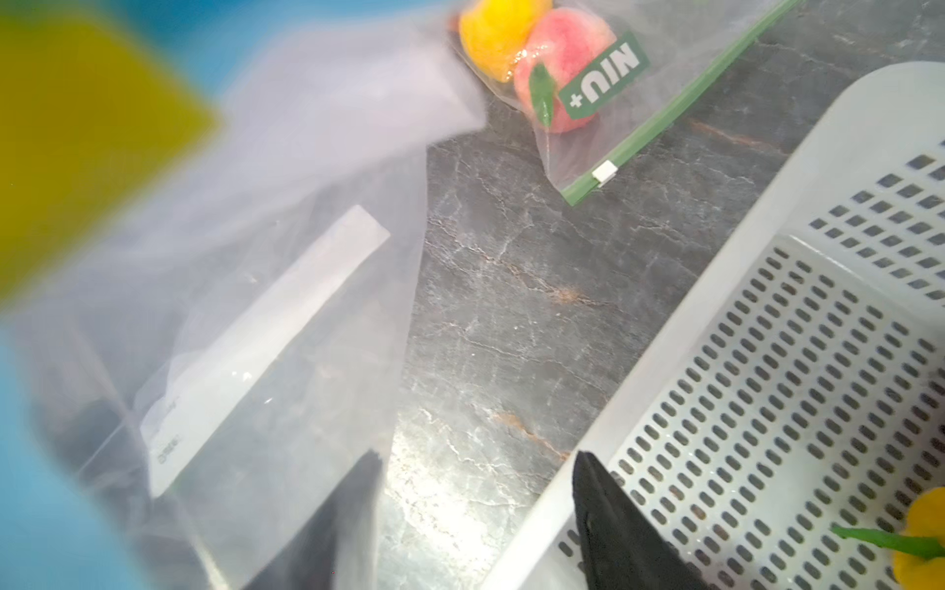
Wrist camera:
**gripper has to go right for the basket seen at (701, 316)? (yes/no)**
yes

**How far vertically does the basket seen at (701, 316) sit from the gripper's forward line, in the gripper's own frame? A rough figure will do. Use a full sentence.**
To line the gripper up with the basket seen at (701, 316) in its own frame, it must move 1 centimeter up.

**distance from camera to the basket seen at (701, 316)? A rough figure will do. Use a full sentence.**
Measured from the camera, the basket seen at (701, 316) is 15 centimeters away.

